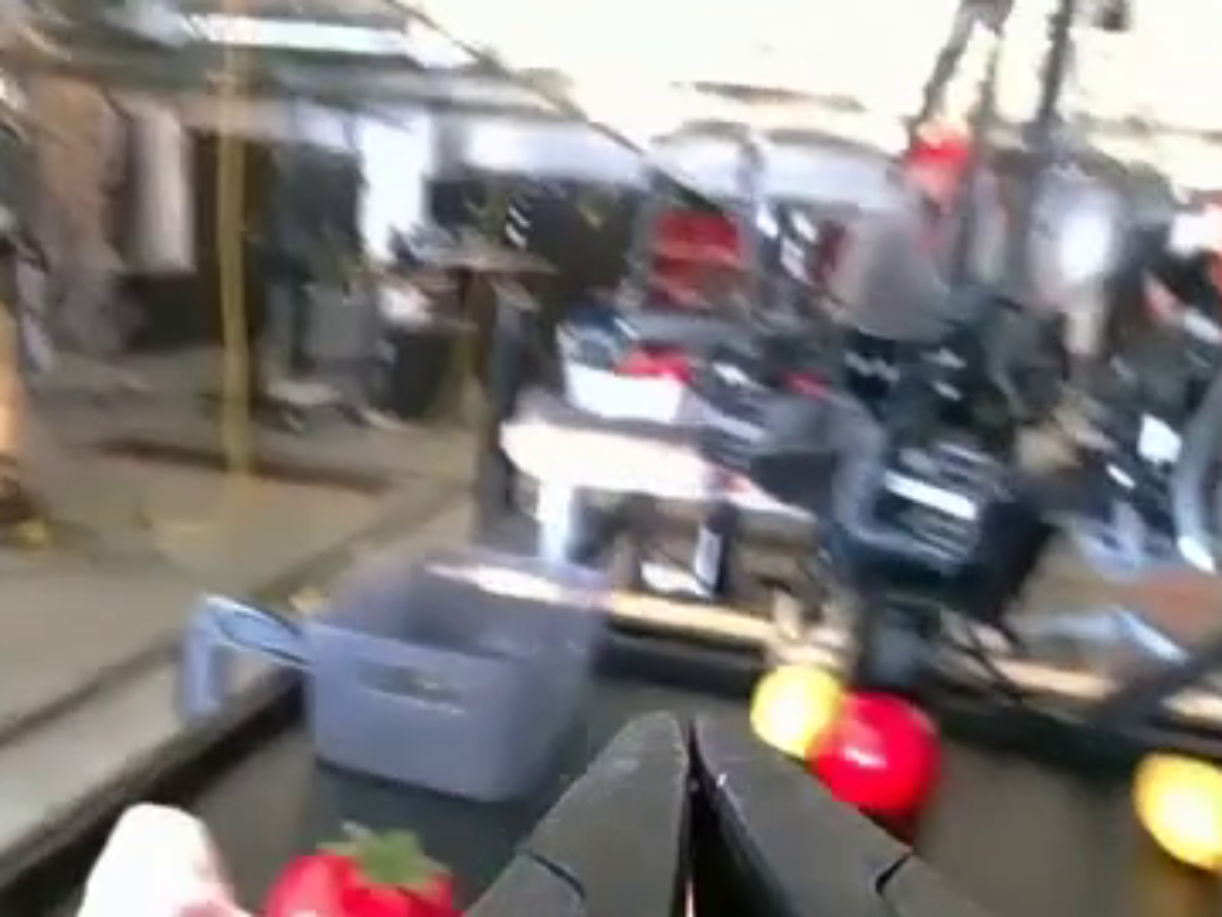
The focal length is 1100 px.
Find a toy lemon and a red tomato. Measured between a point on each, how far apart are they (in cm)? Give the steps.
Toy lemon: at (1193, 803), depth ≈ 58.3 cm
Red tomato: at (358, 911), depth ≈ 37.6 cm
Gap in the image plane ≈ 40.0 cm
Depth gap = 58.3 - 37.6 = 20.7 cm
Straight-line distance = sqrt(gap in the image plane^2 + depth gap^2) = sqrt(40.0^2 + 20.7^2) = 45.0 cm
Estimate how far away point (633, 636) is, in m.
0.81
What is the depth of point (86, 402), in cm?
464.8
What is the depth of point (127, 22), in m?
4.30
